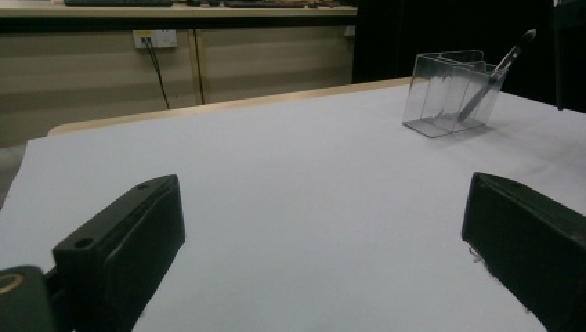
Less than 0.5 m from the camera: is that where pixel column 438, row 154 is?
Yes.
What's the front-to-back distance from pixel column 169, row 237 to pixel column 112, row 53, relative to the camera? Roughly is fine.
1.15 m.
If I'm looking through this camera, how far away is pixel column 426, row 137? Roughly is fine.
0.41 m.
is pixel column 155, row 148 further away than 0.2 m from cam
Yes.
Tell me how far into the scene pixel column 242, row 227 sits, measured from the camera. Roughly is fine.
0.25 m.
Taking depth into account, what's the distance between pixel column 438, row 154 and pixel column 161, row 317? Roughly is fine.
0.34 m.
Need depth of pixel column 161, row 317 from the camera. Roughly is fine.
0.18 m.
